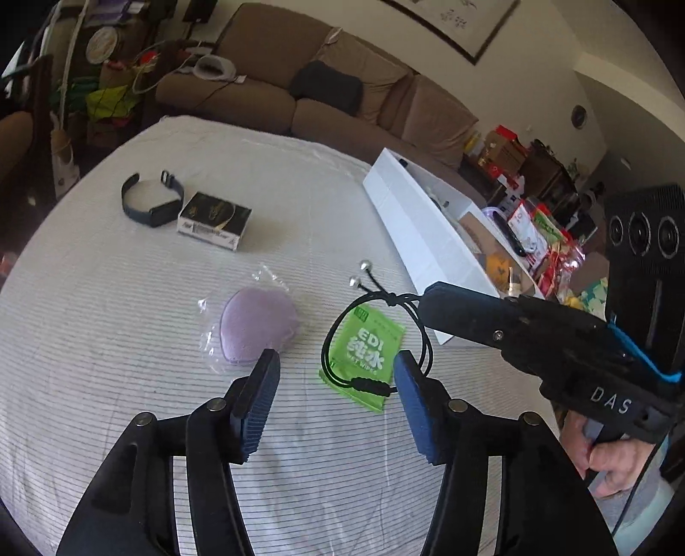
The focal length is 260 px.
Question: Distance of the surface at (238, 353) from the lens?
Answer: 0.185 m.

Question: What's the depth of the surface at (405, 446) in this frame?
Answer: 0.208 m.

Question: Which is farther out, the surface at (348, 456) or the surface at (230, 258)?
Answer: The surface at (230, 258).

Question: Tell me how far into the scene the surface at (261, 492) sits, measured from the camera.
Answer: 0.135 m.

Question: Give me the range from the camera to the surface at (350, 171).
Answer: 0.583 m.

Question: Estimate how far from the lens the surface at (402, 477) is.
Answer: 0.184 m.

